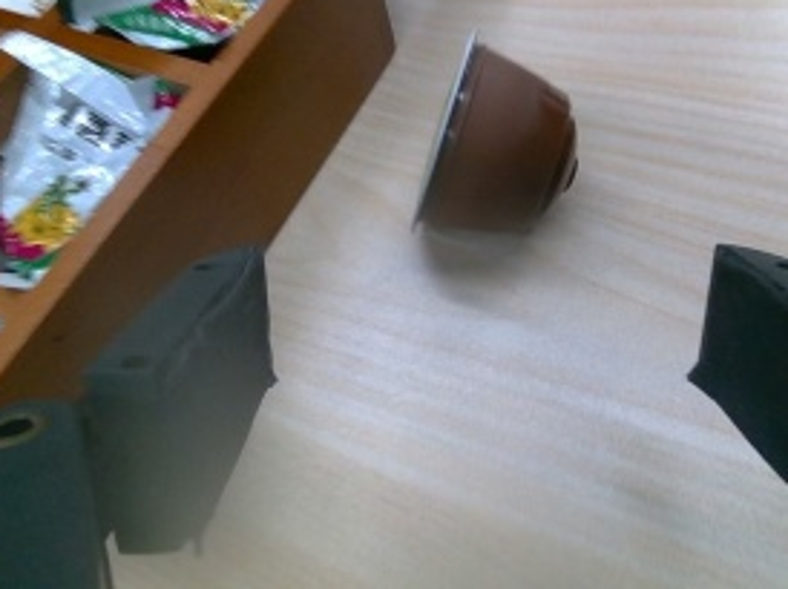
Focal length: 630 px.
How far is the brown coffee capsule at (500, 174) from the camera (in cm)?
15.6
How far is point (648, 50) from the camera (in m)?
0.198
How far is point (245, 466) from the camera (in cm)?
15.3
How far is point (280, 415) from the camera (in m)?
0.158
